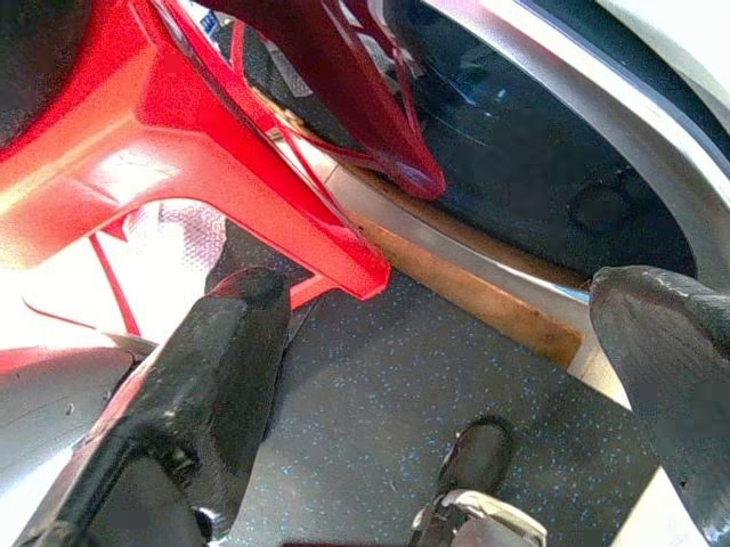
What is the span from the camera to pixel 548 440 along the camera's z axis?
584 mm

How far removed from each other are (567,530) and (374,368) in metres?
0.310

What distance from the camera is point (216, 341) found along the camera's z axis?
6.5 centimetres

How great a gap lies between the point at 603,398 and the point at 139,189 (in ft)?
1.870

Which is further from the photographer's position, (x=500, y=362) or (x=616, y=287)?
(x=500, y=362)

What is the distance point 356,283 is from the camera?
591 mm

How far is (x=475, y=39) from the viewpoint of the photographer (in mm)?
175

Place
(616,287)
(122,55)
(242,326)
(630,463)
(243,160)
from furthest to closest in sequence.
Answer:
(630,463) → (243,160) → (122,55) → (616,287) → (242,326)

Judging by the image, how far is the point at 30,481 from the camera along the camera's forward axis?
26.4 centimetres

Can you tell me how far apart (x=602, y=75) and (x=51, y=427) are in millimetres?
337

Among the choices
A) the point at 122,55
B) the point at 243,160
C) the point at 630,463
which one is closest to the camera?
the point at 122,55

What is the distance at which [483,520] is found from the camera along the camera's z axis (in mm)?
287

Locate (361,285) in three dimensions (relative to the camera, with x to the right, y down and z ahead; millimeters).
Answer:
(-10, 25, 605)

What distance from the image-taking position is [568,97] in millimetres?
171

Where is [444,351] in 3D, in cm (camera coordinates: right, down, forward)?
(10.2, 11.5, 62.4)

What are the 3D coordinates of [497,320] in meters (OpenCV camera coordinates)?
(0.187, 0.079, 0.670)

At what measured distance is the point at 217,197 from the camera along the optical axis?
33.4 centimetres

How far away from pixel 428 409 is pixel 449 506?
29.6 cm

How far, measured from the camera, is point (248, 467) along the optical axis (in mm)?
73

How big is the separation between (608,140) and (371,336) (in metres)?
0.500

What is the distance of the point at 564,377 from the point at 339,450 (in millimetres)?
314

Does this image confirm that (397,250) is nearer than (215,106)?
No

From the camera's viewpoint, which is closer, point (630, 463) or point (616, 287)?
point (616, 287)
